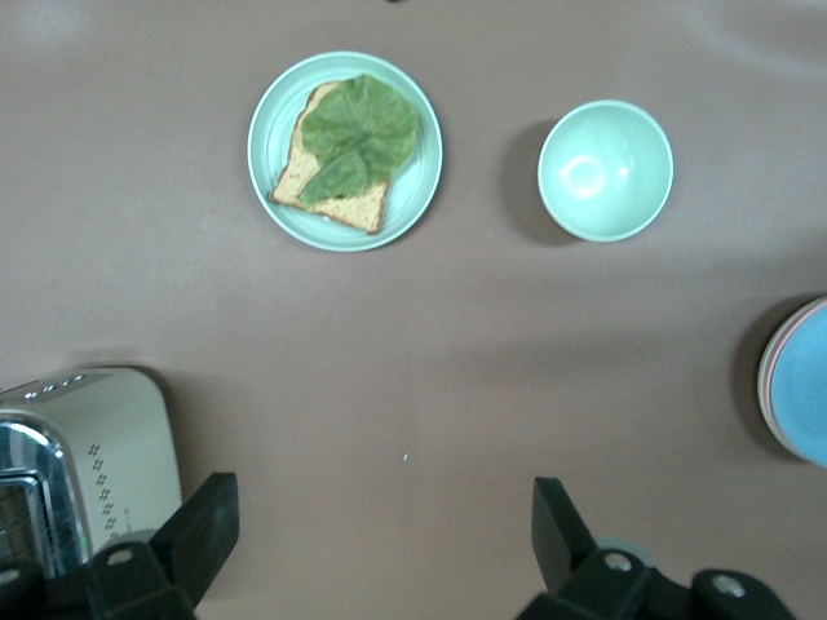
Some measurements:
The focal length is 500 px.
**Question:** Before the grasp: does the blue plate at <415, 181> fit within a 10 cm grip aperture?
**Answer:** No.

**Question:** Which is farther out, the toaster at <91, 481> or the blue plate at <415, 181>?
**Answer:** blue plate

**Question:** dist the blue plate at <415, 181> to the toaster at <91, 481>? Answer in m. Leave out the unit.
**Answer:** 0.40

